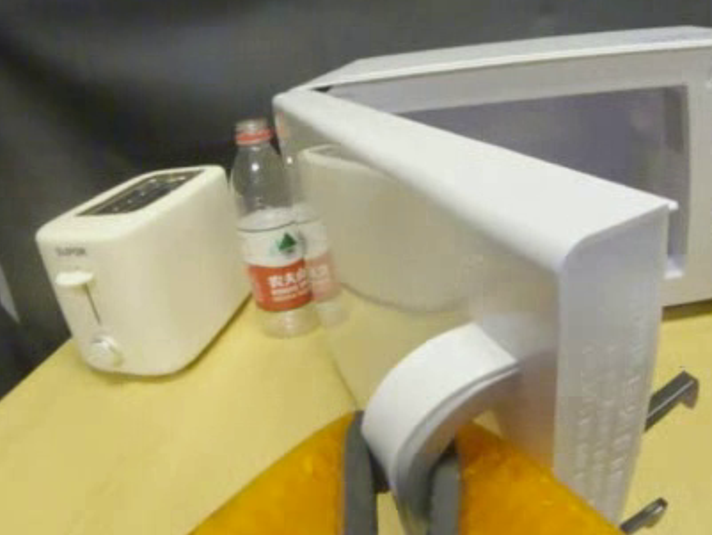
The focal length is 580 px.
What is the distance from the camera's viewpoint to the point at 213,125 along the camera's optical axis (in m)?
0.799

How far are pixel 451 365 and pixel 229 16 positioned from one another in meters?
0.754

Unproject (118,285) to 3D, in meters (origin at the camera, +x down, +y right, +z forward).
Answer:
(0.027, -0.222, 0.501)

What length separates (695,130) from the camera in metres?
0.380

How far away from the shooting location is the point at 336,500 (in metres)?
0.111

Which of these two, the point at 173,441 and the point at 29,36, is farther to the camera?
the point at 29,36

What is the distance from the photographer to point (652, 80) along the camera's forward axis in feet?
1.191

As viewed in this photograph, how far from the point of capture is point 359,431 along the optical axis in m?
0.141

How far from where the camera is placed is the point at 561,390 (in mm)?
116

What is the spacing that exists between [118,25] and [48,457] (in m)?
0.677

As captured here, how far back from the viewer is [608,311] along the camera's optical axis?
0.112 metres

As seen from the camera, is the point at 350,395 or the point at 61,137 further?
the point at 61,137

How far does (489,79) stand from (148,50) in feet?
1.915

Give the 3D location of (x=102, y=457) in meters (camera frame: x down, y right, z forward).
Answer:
(0.200, -0.222, 0.443)

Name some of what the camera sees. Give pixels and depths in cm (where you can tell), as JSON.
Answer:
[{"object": "white microwave", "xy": [680, 155], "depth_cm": 41.1}, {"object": "white toaster", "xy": [141, 272], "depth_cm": 50.8}, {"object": "water bottle", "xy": [274, 235]}, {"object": "microwave door", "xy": [505, 263], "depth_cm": 12.1}]

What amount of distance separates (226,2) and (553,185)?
745 millimetres

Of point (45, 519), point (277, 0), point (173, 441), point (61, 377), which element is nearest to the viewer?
point (45, 519)

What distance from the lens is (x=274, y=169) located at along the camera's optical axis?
0.567 meters
